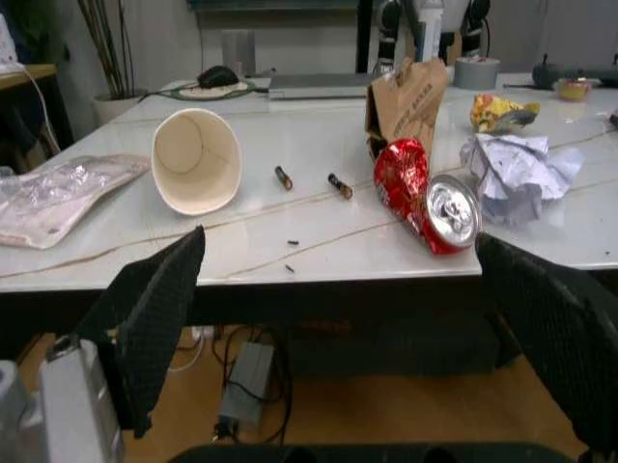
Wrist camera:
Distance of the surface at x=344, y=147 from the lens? 0.478 m
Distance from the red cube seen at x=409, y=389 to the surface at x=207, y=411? Not in the image
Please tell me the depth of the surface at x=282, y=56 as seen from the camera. 2.434 m
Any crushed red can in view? Yes
